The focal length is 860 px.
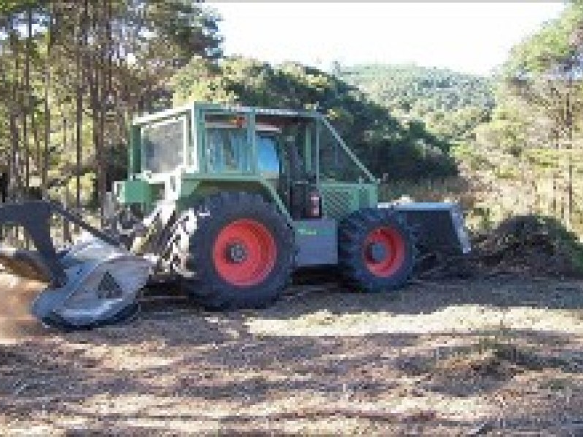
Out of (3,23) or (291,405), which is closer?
(291,405)

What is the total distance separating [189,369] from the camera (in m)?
5.48

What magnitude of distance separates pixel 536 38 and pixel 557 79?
1644mm

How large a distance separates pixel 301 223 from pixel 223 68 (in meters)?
17.8

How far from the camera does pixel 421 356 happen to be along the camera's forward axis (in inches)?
212

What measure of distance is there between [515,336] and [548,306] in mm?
2103

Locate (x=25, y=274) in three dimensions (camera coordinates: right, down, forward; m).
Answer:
(-2.38, 0.50, 7.74)

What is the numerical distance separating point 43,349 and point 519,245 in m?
6.44

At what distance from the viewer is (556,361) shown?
5.27m

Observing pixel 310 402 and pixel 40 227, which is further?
pixel 40 227

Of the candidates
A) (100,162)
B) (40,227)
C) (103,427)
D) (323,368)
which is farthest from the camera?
(100,162)

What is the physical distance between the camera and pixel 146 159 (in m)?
9.32

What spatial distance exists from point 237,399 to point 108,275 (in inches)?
120

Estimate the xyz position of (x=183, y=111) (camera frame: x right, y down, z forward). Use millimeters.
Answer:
(-1068, -1061, 8544)

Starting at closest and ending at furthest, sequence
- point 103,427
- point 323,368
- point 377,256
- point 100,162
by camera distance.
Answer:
1. point 103,427
2. point 323,368
3. point 377,256
4. point 100,162

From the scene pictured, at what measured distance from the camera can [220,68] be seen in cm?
2607

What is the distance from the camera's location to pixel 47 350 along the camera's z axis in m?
6.31

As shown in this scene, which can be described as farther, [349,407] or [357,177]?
[357,177]

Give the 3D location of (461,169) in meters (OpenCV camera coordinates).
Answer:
(7.59, -2.19, 38.53)

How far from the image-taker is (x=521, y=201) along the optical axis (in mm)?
34368

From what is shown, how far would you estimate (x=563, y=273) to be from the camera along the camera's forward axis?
10.4 m

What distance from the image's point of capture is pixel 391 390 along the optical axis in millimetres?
4689

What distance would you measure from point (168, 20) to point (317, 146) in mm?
16410
